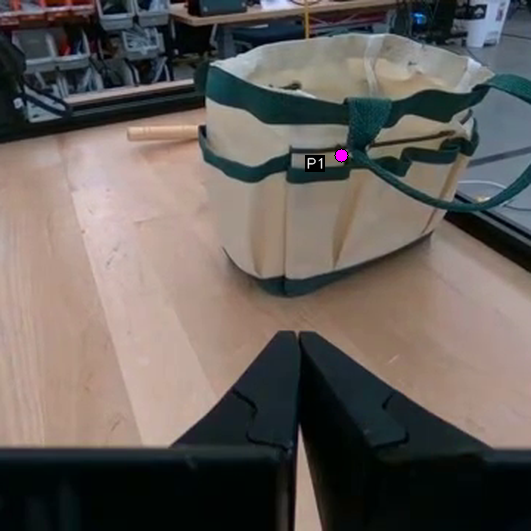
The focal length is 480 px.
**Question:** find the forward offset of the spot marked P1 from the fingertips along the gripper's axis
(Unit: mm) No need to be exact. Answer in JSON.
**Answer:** {"estimate_mm": 180}

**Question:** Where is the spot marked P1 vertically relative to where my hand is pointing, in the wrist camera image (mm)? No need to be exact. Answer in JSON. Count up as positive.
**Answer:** {"up_mm": 21}

